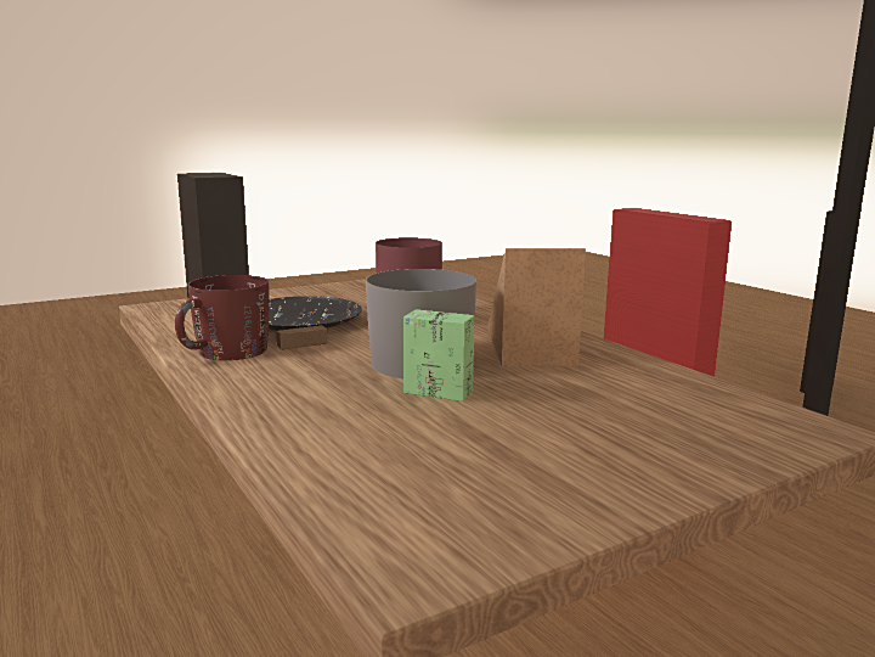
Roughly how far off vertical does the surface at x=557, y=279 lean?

0°

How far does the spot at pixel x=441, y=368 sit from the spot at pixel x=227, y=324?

263mm

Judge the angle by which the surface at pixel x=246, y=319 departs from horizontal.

87°

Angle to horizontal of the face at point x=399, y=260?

90°

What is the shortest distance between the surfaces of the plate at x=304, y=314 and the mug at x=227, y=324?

22mm

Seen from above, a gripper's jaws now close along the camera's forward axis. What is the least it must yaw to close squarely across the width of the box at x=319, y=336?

28°

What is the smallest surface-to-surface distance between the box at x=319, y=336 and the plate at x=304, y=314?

17mm

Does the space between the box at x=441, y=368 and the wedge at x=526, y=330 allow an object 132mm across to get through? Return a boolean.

false

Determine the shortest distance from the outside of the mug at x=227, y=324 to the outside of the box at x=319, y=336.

9mm

